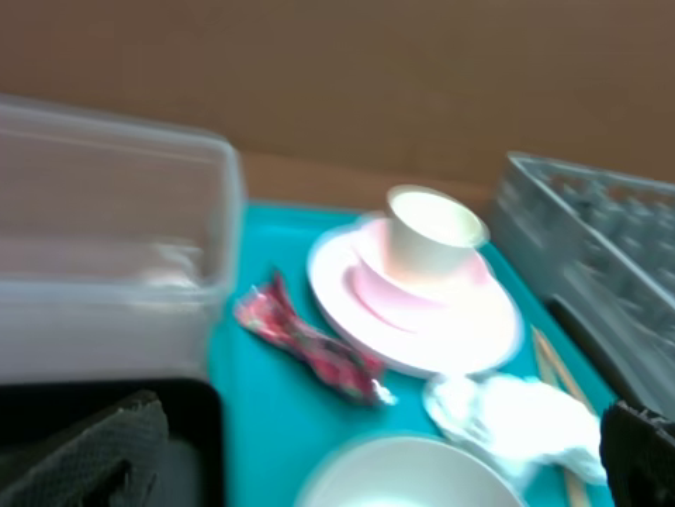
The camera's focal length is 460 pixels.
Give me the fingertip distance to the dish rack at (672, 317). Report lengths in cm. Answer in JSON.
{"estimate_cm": 33.0}
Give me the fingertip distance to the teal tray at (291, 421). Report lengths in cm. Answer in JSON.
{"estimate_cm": 20.1}
